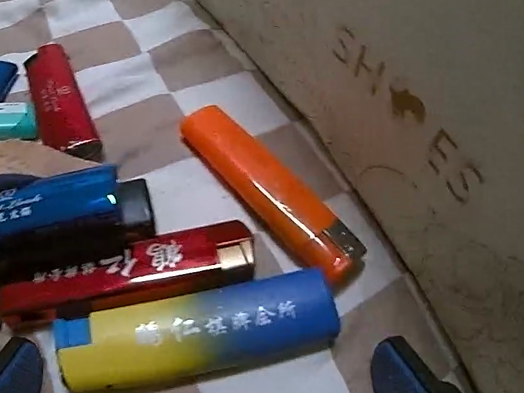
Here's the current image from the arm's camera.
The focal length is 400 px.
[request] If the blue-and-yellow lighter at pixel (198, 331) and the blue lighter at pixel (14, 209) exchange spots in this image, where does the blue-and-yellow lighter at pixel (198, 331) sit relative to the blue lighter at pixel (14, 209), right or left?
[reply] left
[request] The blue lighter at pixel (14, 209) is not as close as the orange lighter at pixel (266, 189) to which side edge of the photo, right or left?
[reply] right
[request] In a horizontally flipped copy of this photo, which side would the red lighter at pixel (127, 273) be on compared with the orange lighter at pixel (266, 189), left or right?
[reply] right
